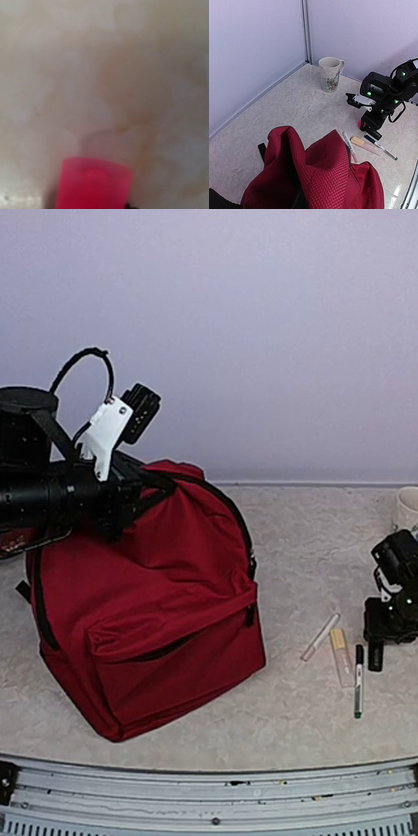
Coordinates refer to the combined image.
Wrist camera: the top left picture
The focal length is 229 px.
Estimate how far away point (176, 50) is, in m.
0.09
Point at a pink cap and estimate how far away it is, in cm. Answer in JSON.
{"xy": [93, 184], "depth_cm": 8.1}
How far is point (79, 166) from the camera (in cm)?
8.8
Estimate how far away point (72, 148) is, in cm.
9.4
